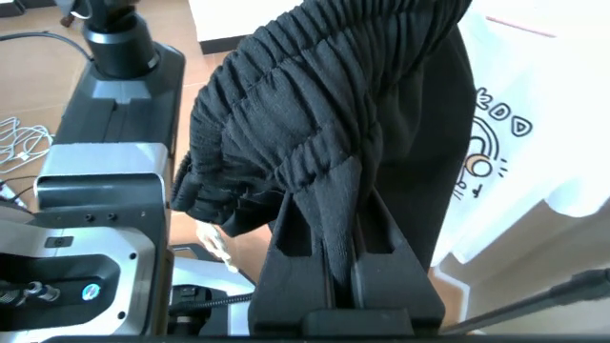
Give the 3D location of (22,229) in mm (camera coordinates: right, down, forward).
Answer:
(-310, 63, 335)

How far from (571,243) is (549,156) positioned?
330 mm

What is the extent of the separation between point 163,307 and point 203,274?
58.2 centimetres

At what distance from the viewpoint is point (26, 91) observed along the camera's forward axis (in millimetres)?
1843

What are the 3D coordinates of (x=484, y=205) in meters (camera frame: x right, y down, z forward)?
(0.379, 0.069, 0.632)

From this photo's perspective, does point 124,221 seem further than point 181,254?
No

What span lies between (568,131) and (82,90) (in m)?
0.745

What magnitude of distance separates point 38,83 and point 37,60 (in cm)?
23.0

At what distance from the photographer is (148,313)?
1.060 ft

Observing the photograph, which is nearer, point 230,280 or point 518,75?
point 518,75

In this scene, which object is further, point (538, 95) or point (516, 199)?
point (516, 199)

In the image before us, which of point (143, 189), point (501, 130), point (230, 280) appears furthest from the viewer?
point (230, 280)

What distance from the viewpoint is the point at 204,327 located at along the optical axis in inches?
33.77

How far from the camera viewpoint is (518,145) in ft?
1.693

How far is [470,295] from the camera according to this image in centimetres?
112.2

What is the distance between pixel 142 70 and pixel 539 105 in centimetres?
60.8

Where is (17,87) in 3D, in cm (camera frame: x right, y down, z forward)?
(-175.1, -52.3, 185.9)

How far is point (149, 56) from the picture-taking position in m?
0.463

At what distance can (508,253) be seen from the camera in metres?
0.911

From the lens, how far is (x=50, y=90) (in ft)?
6.098

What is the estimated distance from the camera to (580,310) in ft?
2.302

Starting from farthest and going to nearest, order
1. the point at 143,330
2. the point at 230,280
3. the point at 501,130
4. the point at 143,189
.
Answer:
the point at 230,280 > the point at 501,130 > the point at 143,189 > the point at 143,330

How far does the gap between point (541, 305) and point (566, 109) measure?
29.5cm
